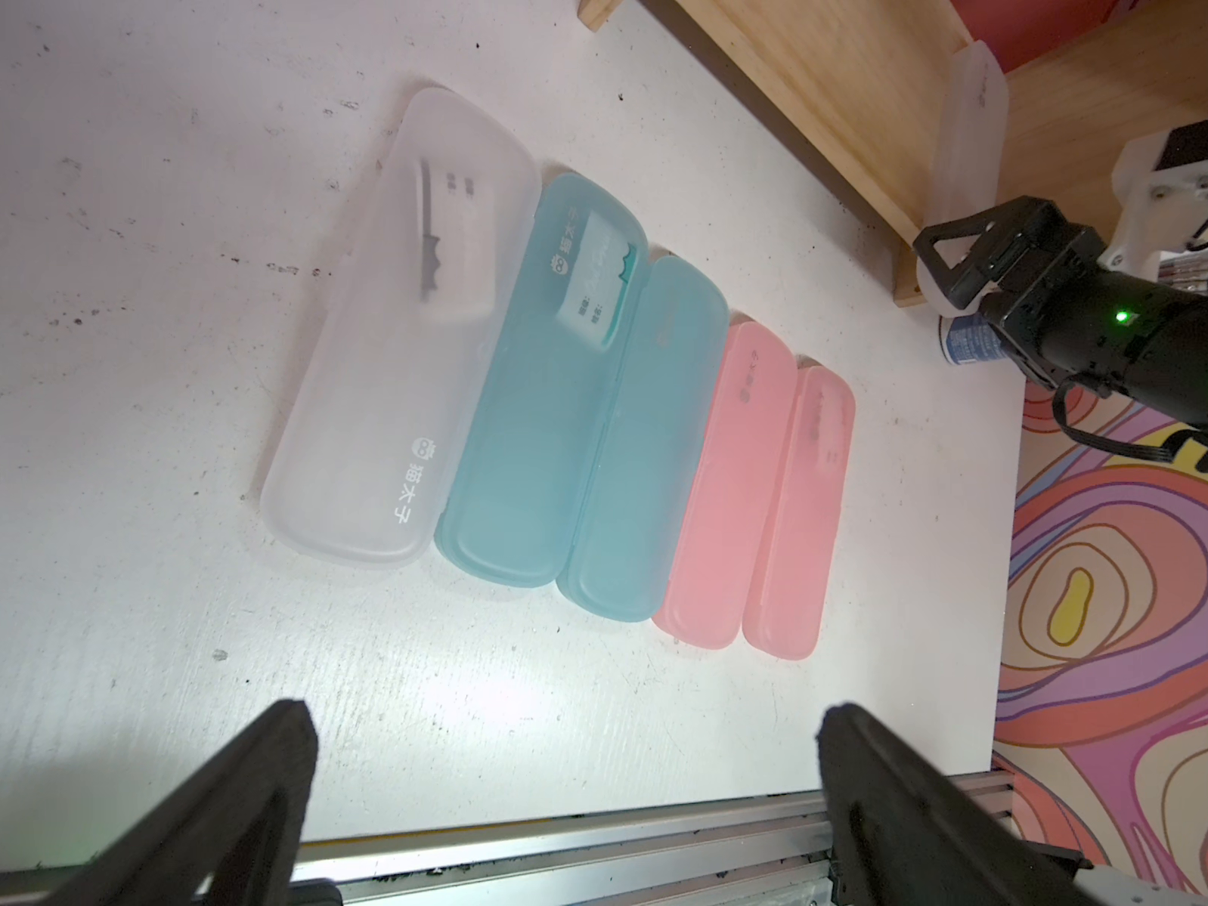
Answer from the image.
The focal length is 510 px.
(1) Work out how long the pink case at [720, 539] is. Give it in meters. A rough figure will do.
Solution: 0.22
(2) Range to the pink case at [720, 539]? Give it in meters. A rough figure will do.
Solution: 0.36
